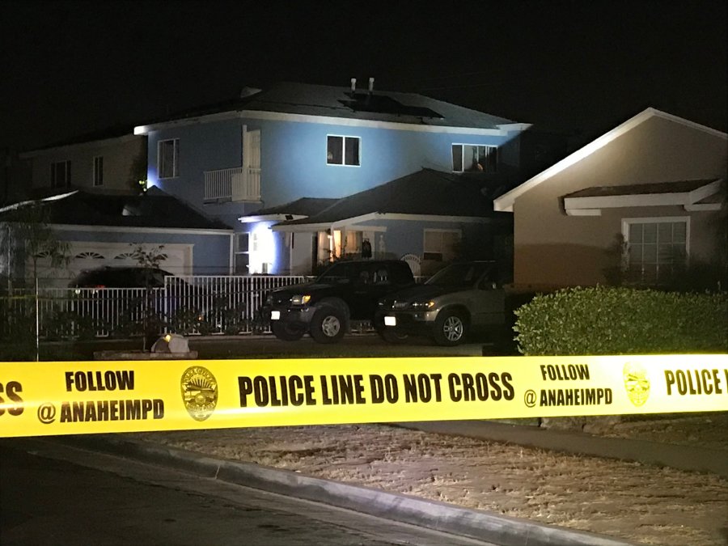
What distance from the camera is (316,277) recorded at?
2767 cm

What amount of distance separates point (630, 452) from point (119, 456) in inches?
214

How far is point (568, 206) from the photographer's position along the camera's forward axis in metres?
21.3

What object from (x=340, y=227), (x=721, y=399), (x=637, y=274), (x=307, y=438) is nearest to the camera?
(x=721, y=399)

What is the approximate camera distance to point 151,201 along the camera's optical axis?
116 feet

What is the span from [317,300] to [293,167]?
10753mm

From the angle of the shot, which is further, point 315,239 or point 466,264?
point 315,239

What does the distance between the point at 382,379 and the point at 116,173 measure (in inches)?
1266

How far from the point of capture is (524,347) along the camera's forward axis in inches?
532

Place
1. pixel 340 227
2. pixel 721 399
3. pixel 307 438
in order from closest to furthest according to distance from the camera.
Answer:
pixel 721 399 < pixel 307 438 < pixel 340 227

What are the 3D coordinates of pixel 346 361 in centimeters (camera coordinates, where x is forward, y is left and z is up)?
(856, 13, -67)

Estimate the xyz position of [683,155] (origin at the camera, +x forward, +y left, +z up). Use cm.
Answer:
(2091, -594, 218)

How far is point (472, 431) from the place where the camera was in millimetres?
12578

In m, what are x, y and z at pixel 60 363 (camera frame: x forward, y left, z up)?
(7.81, 2.11, -0.63)

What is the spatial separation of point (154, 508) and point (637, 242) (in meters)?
13.7

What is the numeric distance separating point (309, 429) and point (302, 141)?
70.2ft

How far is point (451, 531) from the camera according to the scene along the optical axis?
28.2 feet

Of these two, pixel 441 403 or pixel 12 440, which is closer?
pixel 441 403

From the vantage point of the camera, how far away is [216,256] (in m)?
33.6

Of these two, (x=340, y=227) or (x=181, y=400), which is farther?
(x=340, y=227)

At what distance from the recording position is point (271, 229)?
32.3 m

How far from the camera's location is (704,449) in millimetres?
11430

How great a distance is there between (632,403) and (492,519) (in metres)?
1.84
